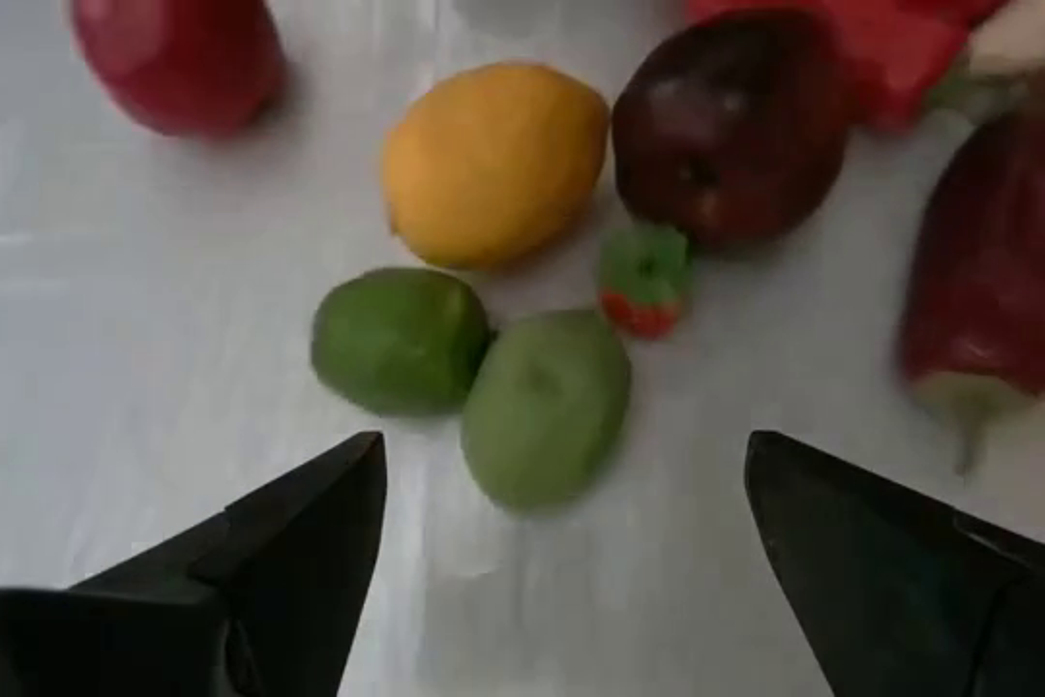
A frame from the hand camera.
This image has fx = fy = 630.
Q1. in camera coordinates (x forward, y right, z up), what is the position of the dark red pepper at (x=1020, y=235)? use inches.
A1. (6.6, 5.5, 1.3)

